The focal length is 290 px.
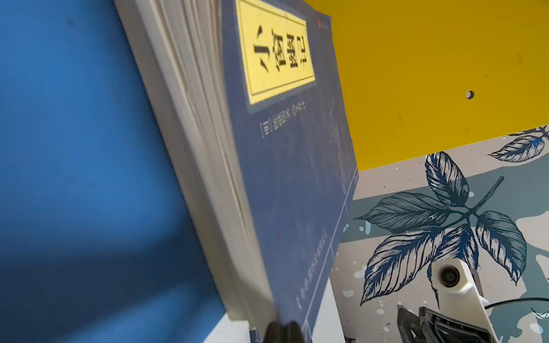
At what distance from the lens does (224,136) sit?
8.6 cm

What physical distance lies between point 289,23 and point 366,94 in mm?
137

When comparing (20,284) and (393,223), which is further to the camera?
(393,223)

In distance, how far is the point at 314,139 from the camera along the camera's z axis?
158 millimetres

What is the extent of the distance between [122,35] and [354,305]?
0.720 meters

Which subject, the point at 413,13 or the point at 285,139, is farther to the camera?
the point at 413,13

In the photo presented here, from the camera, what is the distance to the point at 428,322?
22.5 cm

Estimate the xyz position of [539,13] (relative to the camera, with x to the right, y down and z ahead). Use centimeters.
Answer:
(18.6, -10.4, 20.2)

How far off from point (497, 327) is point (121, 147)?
731 mm

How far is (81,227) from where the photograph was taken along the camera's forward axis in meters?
0.077

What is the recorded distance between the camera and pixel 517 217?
0.525 meters

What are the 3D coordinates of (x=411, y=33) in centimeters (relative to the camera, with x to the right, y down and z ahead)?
(11.0, -10.4, 23.3)

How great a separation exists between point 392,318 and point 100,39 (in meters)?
0.730

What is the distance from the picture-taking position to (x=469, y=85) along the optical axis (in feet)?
0.744

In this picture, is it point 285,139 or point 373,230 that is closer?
point 285,139

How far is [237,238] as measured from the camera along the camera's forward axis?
0.094 meters

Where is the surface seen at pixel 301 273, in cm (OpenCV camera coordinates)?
(1.1, 3.8, 11.8)

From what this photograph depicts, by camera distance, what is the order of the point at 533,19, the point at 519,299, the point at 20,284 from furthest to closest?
the point at 519,299, the point at 533,19, the point at 20,284

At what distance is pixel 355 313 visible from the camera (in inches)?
27.27

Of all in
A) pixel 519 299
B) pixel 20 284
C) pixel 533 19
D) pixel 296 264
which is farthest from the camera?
pixel 519 299

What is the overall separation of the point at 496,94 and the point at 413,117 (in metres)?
0.059

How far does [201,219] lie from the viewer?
109mm

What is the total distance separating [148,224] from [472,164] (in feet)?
2.007
